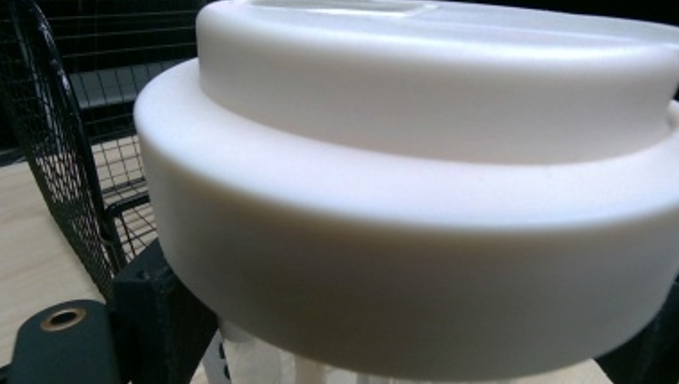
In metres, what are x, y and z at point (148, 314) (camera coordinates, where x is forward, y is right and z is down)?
(0.069, -0.033, 0.022)

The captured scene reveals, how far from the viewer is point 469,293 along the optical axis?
4.4cm

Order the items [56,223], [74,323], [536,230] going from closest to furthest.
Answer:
1. [536,230]
2. [74,323]
3. [56,223]

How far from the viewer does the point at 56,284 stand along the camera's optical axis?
252mm

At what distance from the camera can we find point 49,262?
0.270 metres

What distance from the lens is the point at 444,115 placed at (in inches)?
1.91

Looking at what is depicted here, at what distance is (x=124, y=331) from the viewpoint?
68 millimetres

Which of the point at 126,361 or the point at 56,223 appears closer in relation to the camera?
the point at 126,361

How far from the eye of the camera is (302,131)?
5.5cm

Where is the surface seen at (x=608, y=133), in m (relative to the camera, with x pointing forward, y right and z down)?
(0.051, 0.036, -0.008)

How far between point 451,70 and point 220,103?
36 mm

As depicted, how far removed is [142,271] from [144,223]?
27.7cm

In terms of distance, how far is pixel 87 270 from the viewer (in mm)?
262

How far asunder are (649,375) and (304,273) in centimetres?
7.0

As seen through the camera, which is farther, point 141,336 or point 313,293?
point 141,336

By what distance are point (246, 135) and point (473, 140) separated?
0.031 m

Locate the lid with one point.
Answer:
(419, 203)

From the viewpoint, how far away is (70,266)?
10.51 inches
